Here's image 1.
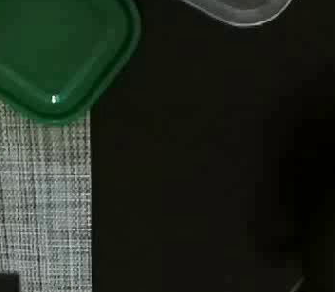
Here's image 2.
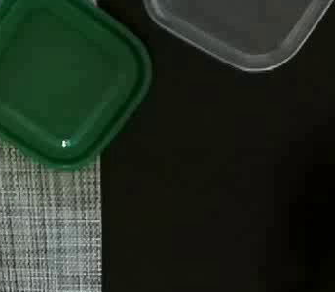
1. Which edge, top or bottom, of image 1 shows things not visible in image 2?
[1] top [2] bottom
2
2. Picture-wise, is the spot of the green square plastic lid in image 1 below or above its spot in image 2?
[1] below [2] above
2
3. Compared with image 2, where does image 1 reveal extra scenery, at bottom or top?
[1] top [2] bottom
2
